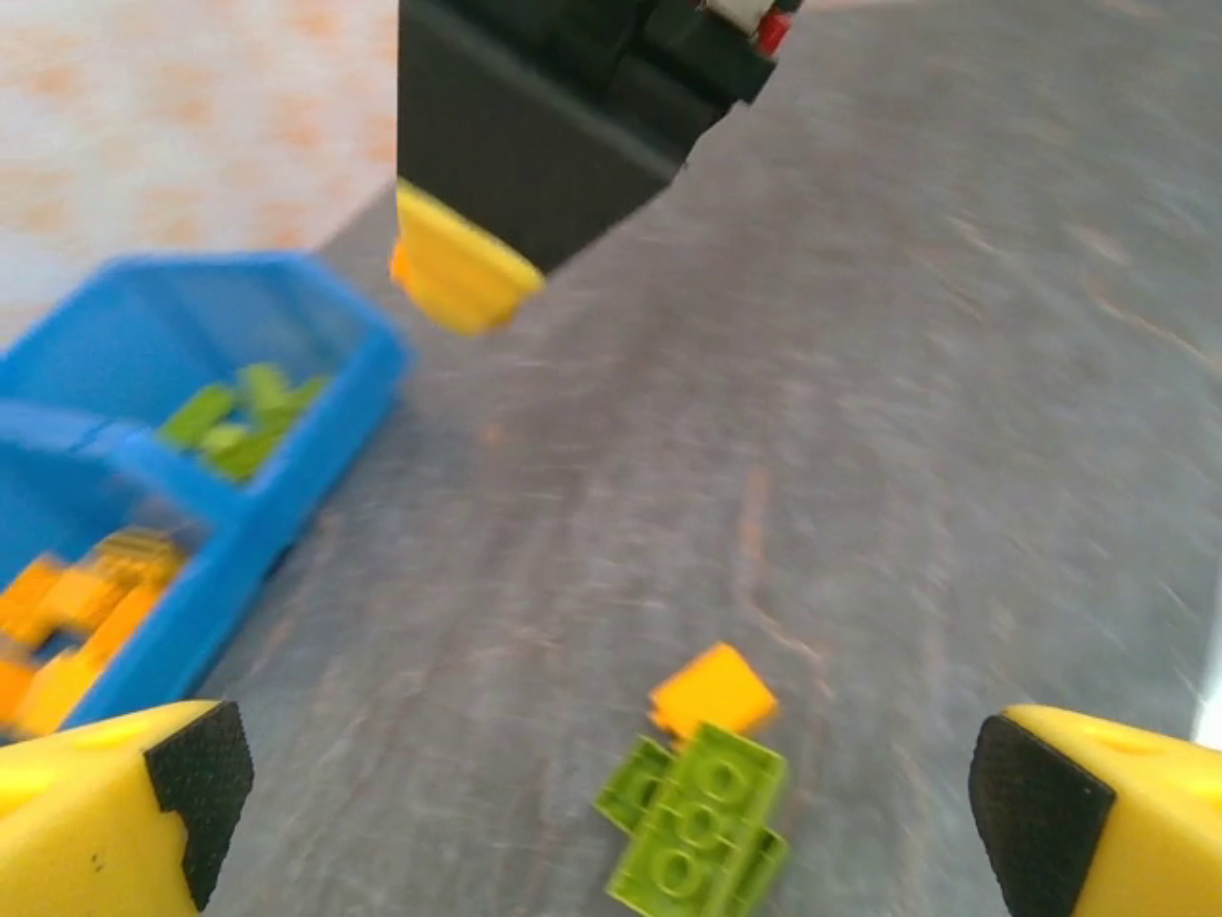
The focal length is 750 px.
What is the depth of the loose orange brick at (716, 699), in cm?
29.6
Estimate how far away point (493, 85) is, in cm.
13.7
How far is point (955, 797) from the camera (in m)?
0.26
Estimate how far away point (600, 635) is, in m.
0.35
